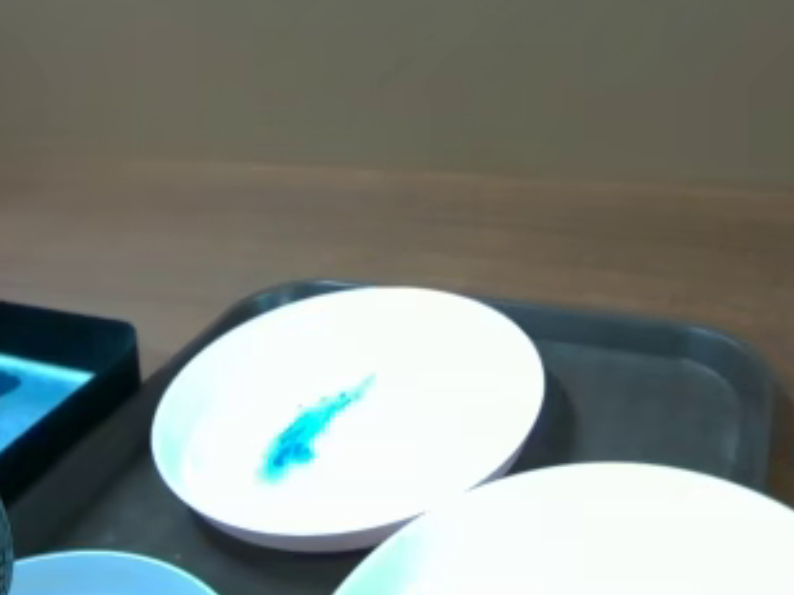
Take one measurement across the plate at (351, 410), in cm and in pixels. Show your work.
Actual size ≈ 17.6 cm
Edge pixels: (182, 497), (516, 330)
Size in the image = √((516 − 182)² + (497 − 330)²) = 373 px
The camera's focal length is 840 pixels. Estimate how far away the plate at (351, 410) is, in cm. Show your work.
Depth = focal length × actual size / size in the image = 840 × 17.6 / 373 = 39.6 cm
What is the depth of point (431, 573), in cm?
29.9
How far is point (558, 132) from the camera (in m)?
0.635
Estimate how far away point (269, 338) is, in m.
0.454
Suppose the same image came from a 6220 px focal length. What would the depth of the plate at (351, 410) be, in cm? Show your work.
Depth = focal length × actual size / size in the image = 6220 × 17.6 / 373 = 293.5 cm
